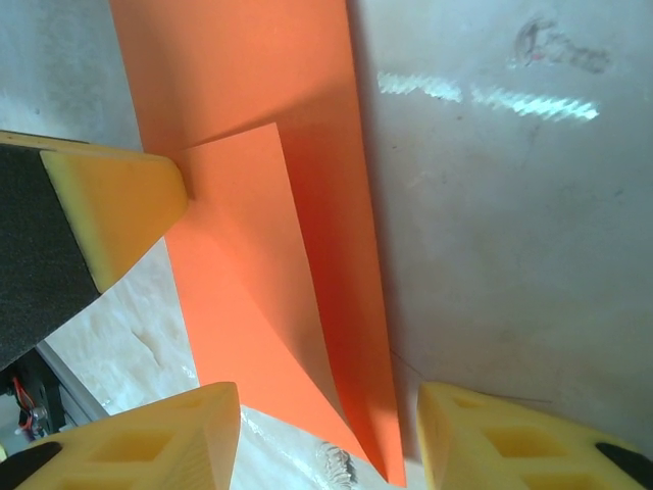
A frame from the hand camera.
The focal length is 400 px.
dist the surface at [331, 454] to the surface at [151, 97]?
roughly 12.5 cm
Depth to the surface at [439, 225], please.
7.9 cm.
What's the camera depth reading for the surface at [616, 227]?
About 6.1 cm from the camera.
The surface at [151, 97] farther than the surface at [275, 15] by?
Estimated 3.9 cm.
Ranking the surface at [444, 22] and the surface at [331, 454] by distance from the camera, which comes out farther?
Probably the surface at [331, 454].
